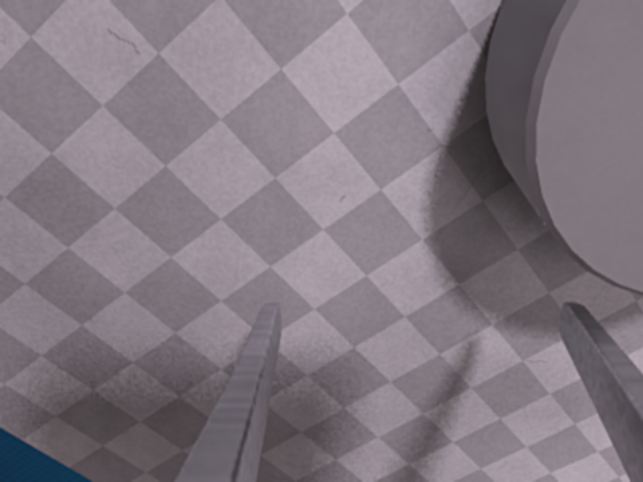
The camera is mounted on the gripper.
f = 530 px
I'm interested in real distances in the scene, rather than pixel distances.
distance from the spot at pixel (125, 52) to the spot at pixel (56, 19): 0.010 m.
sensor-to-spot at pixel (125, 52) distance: 0.080 m.
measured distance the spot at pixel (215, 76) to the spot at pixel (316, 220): 0.029 m.
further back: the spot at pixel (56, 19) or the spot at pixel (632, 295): The spot at pixel (632, 295).
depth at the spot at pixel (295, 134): 0.085 m.
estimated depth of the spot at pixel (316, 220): 0.093 m.
